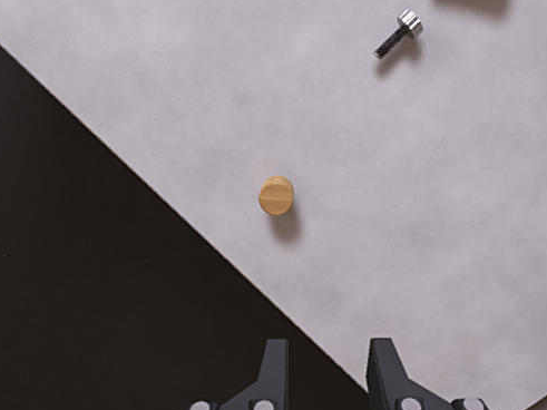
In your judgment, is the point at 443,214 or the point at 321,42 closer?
the point at 321,42

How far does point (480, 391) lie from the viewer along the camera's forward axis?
15.30 inches

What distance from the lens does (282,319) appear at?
115.5 centimetres

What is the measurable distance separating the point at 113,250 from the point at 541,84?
1037mm

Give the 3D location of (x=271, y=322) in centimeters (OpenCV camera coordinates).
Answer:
(-0.6, 31.6, 116.0)

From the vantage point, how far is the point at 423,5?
313mm

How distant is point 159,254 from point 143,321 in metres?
0.201

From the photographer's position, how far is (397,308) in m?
0.373

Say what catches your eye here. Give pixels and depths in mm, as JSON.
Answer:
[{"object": "cylinder", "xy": [276, 195], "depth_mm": 326}, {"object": "bolt", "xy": [406, 28], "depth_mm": 306}]

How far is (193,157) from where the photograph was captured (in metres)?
0.351

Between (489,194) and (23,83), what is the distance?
1.051 meters

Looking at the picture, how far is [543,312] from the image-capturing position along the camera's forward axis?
36.5 cm

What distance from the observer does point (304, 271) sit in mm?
369

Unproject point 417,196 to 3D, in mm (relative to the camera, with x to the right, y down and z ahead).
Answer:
(116, -7, 347)

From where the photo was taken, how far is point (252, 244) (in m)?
0.366

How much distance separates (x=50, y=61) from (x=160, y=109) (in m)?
0.085
